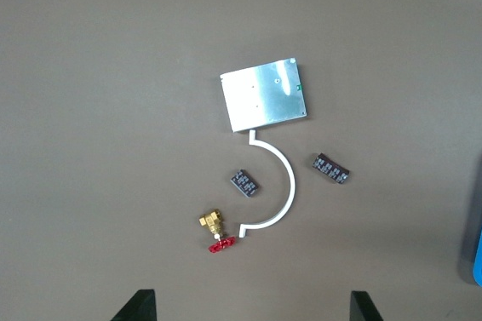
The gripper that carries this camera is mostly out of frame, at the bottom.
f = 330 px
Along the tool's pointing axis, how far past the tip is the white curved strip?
Something like 430 mm.
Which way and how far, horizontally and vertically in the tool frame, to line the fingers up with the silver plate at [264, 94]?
You'd move 6 mm to the left and 178 mm up.
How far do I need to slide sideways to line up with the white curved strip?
28 mm to the left, approximately.
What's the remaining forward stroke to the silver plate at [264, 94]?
412 mm.
